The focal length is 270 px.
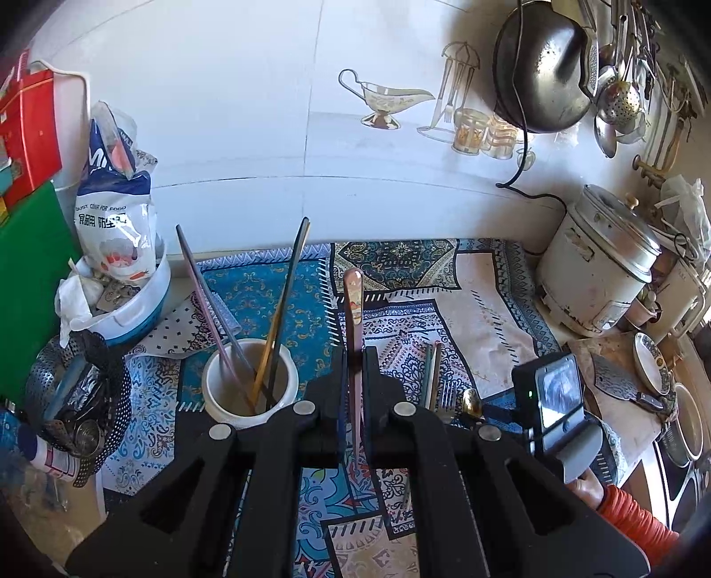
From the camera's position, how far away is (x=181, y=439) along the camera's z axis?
0.768ft

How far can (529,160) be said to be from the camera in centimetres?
38.7

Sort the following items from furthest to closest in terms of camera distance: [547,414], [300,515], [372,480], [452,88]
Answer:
[452,88]
[372,480]
[300,515]
[547,414]

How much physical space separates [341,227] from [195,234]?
23.8 cm

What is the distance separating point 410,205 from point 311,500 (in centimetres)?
43.2

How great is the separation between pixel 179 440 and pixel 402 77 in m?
0.527

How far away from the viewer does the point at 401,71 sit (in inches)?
10.55

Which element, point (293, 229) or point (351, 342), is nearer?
point (351, 342)

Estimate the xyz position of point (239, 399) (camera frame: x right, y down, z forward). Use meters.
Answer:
(-0.118, 0.115, 0.242)

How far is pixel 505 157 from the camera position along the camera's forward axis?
0.380 meters

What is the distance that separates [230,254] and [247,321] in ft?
0.391

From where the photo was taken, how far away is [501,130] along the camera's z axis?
13.44 inches

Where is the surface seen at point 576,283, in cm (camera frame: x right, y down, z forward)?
(42.3, -0.5, 39.9)

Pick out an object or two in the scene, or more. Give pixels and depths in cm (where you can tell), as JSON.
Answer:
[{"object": "patterned cloth", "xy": [467, 303], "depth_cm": 46.3}, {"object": "white holder cup", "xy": [249, 378], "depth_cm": 24.8}, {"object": "pink-handled utensil", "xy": [353, 311]}, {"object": "perforated metal basket", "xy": [80, 391]}, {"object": "rice cooker", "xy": [596, 262]}, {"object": "wall", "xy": [459, 22]}]

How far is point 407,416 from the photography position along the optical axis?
2.83 inches

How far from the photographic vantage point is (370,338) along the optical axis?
1.267ft

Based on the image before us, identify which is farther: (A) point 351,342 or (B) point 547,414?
(B) point 547,414

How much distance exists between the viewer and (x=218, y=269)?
15.54 inches
